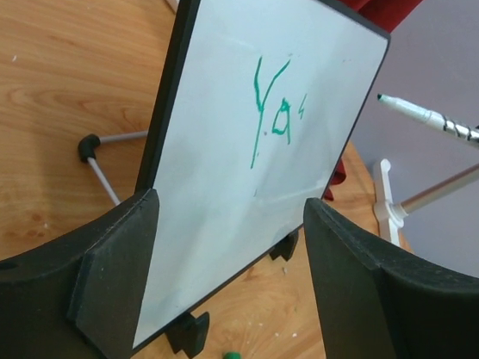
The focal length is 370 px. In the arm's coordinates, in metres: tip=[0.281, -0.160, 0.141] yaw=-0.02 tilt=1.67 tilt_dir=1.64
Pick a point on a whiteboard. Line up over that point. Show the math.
Whiteboard: at (276, 53)
Spot straight below the gripper: (75, 310)
Offset right in the picture ≈ -0.003 m
Offset up in the picture ≈ 0.071 m
Picture right, in the arm's axes = (cos(yaw), sin(yaw)) = (cos(-0.02), sin(-0.02)) = (1.000, -0.020)
Picture up, in the arm's axes = (-sin(yaw), cos(yaw)) = (0.020, 1.000)
Move = offset right × picture right + offset up × picture up = -0.003 × (1.000, -0.020) + 0.071 × (0.020, 1.000) = (-0.002, 0.071) m
Target = tip + move = (0.281, -0.160) + (-0.002, 0.071) = (0.279, -0.089) m
Length of the move = √((-0.002)² + 0.071²) = 0.071 m
Lined up before moving (within 0.02 m)? 0.071 ≥ 0.02, so no
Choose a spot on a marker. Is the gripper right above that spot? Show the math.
Marker: at (431, 118)
Spot straight below the gripper: (75, 310)
Offset right in the picture ≈ 0.091 m
Offset up in the picture ≈ 0.074 m
Picture right, in the arm's axes = (cos(yaw), sin(yaw)) = (cos(-0.02), sin(-0.02)) = (1.000, -0.020)
Picture up, in the arm's axes = (-sin(yaw), cos(yaw)) = (0.020, 1.000)
Move = offset right × picture right + offset up × picture up = 0.091 × (1.000, -0.020) + 0.074 × (0.020, 1.000) = (0.092, 0.072) m
Target = tip + move = (0.281, -0.160) + (0.092, 0.072) = (0.373, -0.088) m
Length of the move = √(0.092² + 0.072²) = 0.117 m
Lined up (within 0.02 m)? 0.117 ≥ 0.02, so no
